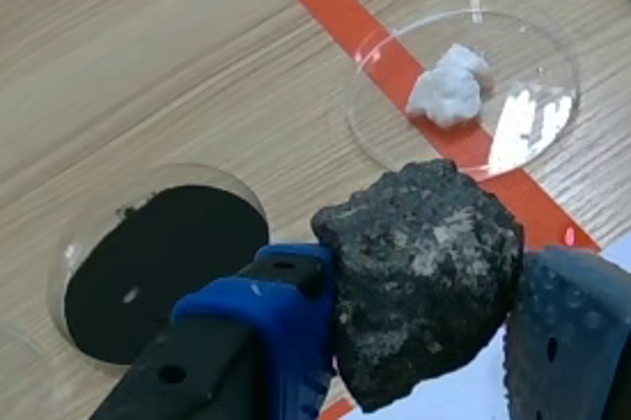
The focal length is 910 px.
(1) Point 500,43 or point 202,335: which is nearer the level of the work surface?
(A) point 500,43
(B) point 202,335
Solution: A
